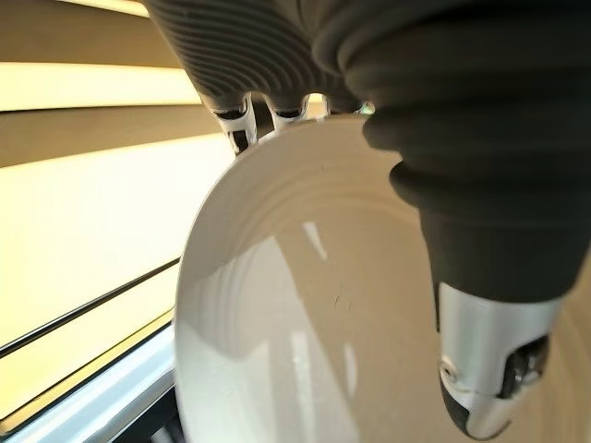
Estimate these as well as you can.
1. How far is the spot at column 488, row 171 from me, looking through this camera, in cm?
4.9 cm
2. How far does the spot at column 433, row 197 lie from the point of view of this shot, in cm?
5.7 cm
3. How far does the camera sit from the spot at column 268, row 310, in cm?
16.4 cm
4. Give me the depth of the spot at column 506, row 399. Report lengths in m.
0.071 m
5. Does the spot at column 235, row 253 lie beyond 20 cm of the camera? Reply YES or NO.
NO
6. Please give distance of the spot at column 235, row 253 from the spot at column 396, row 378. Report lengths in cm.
10.2 cm
